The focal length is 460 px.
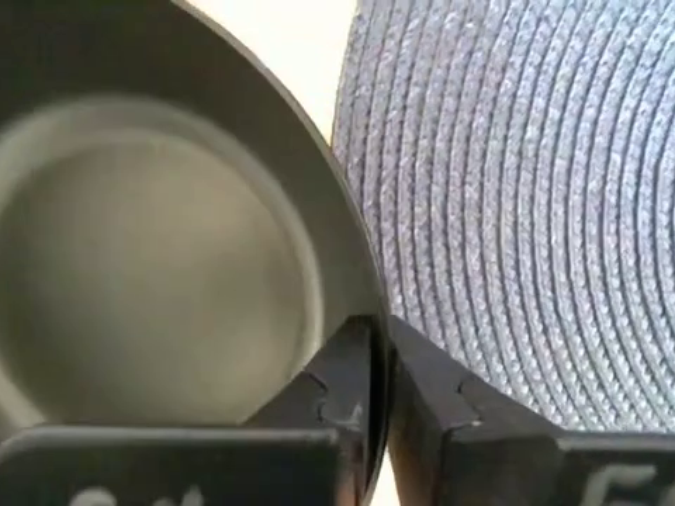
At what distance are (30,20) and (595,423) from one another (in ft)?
0.634

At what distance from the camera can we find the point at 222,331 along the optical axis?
13.8 cm

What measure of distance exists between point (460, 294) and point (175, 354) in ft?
0.294

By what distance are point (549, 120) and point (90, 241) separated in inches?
5.52

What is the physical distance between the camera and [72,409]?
0.144 meters

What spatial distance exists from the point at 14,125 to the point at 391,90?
0.362 feet

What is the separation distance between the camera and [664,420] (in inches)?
5.40

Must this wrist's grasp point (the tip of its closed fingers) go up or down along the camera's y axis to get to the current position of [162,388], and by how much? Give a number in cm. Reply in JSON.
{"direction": "down", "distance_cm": 2.3}

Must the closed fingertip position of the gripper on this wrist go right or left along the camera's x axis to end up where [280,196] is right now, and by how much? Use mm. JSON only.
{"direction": "left", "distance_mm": 25}

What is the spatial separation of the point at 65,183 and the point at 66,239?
1.7 centimetres

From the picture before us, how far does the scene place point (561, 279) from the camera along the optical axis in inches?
5.28

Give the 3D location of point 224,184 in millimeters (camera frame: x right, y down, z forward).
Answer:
(-33, -20, 133)

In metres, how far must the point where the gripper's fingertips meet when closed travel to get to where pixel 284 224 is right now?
0.043

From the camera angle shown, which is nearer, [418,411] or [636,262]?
[418,411]

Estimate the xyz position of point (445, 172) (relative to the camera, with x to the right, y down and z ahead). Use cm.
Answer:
(3.1, -2.3, 13.2)

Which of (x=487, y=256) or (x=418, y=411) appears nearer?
(x=418, y=411)

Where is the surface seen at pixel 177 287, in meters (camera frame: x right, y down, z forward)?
(-0.049, 0.011, 0.138)

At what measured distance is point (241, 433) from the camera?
0.034 meters

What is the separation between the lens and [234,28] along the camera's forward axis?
0.445 feet

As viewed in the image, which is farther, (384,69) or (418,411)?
(384,69)

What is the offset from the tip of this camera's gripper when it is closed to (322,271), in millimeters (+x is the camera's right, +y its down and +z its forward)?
(-13, -15, 21)

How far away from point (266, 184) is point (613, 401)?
123mm

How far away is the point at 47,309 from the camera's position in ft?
0.464

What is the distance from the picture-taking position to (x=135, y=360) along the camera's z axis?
0.141m

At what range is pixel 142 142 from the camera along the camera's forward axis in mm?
133
